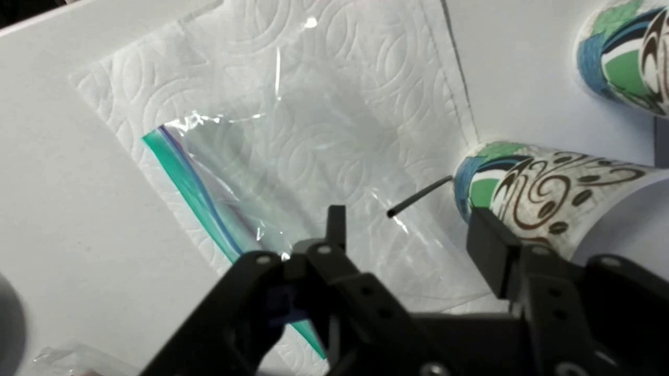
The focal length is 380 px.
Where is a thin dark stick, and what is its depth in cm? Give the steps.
Position in the image: (419, 197)
Edges: (386, 216), (452, 175)
Apparent size = sqrt((452 - 386)^2 + (216 - 175)^2) = 78 px
True size: about 4.9 cm
Depth = focal length * true size / apparent size = 380 * 4.9 / 78 = 23.9 cm
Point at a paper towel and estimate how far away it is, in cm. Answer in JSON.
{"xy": [136, 86], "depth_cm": 19.5}
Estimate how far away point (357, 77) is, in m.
0.214
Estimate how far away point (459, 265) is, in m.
0.273
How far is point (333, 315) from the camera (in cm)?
10.1
